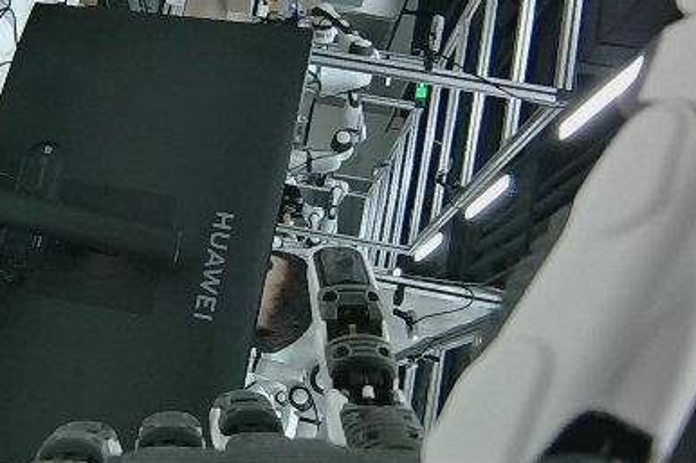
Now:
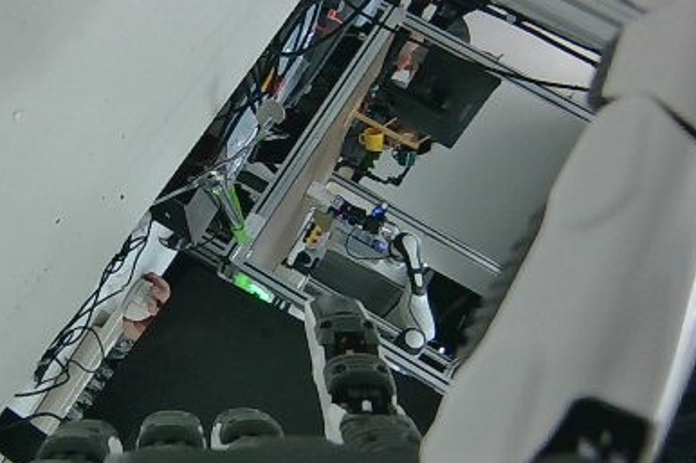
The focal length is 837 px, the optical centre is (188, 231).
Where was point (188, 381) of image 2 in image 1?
[56, 99]
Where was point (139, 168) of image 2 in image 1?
out of view
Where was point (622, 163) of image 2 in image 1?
moved
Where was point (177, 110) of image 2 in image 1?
out of view
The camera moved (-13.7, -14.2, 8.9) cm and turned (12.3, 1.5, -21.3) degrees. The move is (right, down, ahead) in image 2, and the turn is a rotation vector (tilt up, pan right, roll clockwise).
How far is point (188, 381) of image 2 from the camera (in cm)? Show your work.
Same point in image 1: (56, 99)
Lens distortion: small
Without the rotation = (56, 99) rotated by (-12.3, -1.5, 21.3) degrees = (60, 233)
Shift in y = 233 - 381 = -148 px
Pixels from centre = 233 - 231 = 2 px
Depth = (focal length × move down - pixels from centre × move ahead) / shift = (837 × (-14.2) - 2 × 8.9) / (-148) = (-11885.4 - 17.8) / (-148) = -11903.2 / (-148) = 80.4 cm
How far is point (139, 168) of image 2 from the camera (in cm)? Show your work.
Same point in image 1: out of view, so can't triangulate
Depth ≈ 58.1 cm
